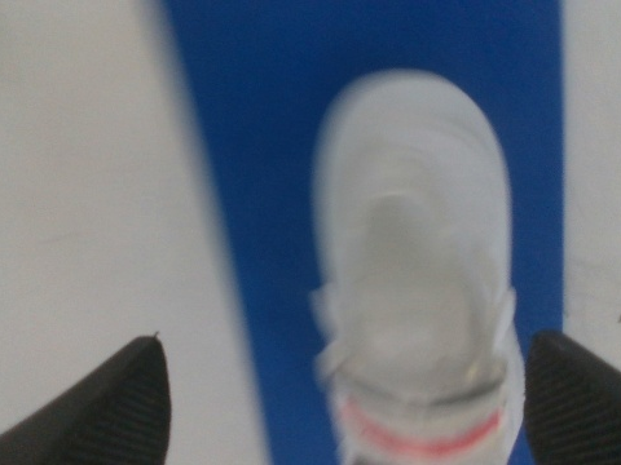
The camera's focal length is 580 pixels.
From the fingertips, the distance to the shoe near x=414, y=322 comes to 0.082 meters.
